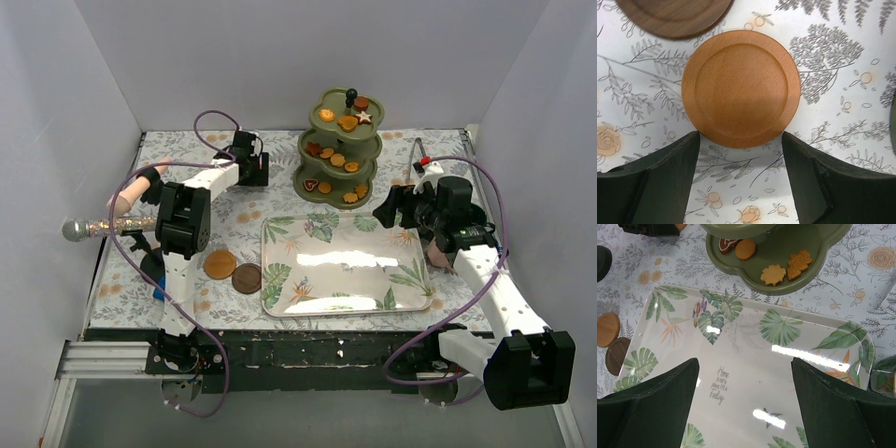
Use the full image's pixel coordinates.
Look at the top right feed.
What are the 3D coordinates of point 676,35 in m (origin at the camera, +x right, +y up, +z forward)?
(-0.048, 0.056, 0.131)

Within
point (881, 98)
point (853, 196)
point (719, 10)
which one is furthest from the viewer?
point (881, 98)

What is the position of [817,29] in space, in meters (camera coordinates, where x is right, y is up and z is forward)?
(0.056, 0.063, 0.136)

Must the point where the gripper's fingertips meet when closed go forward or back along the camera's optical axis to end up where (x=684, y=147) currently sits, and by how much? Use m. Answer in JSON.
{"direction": "back", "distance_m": 0.039}

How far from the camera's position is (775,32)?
136 millimetres

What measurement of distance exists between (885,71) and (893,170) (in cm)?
9.0

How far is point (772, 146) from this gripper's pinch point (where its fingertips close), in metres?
0.029

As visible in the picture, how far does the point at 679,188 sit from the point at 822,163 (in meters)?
0.076

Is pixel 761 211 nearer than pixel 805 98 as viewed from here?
No

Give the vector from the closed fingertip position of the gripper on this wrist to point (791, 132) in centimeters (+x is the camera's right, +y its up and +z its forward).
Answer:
(4.2, 0.3, 0.4)

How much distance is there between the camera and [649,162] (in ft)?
0.271

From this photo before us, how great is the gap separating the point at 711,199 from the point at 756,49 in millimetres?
133

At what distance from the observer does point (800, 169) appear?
0.102m

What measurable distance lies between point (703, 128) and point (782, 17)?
10.2 centimetres

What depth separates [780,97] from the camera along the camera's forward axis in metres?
0.137

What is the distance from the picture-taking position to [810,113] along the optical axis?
0.150 meters

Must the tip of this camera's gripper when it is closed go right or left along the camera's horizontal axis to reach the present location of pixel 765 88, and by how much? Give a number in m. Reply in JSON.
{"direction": "right", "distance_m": 0.018}

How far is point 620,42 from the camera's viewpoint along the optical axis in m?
0.134

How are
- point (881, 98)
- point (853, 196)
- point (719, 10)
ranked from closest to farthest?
1. point (853, 196)
2. point (719, 10)
3. point (881, 98)

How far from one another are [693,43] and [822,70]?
0.100 meters

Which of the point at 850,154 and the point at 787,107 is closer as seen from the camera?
the point at 787,107

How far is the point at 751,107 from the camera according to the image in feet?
0.456

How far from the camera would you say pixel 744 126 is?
14.2 cm

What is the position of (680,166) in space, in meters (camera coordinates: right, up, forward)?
(-0.035, -0.030, 0.104)

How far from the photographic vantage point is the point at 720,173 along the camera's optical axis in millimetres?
159

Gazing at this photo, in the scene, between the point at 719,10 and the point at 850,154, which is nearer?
the point at 719,10

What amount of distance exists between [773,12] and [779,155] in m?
0.113
